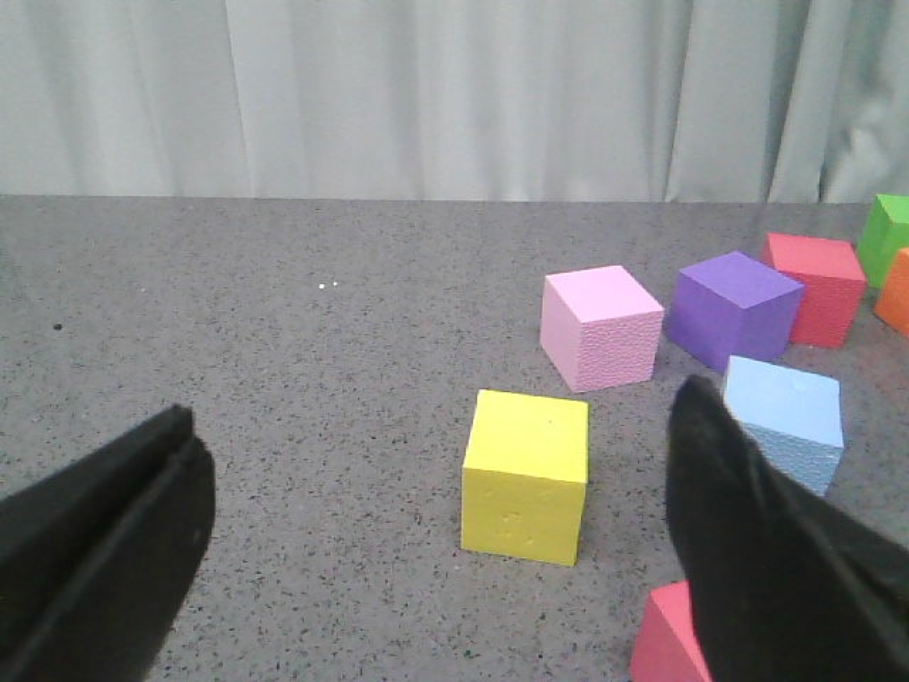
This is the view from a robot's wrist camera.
What size is the yellow cube along its longest edge? ~8 cm
What would you say the width of the yellow cube is? ~6 cm
What's the z-distance of the blue block seen at (784, 405) from the camera? ~38 cm
